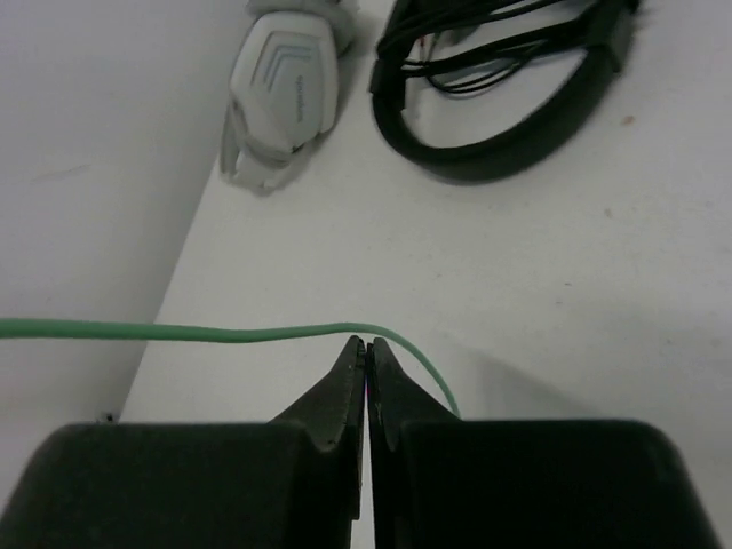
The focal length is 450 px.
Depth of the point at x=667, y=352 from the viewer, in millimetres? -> I'd estimate 177 millimetres.
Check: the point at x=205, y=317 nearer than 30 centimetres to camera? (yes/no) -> No.
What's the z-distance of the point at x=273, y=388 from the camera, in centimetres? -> Estimated at 37.4 centimetres.
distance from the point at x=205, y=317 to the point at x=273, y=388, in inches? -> The distance is about 7.5 inches.
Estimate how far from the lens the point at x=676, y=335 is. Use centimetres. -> Approximately 17.7 centimetres.
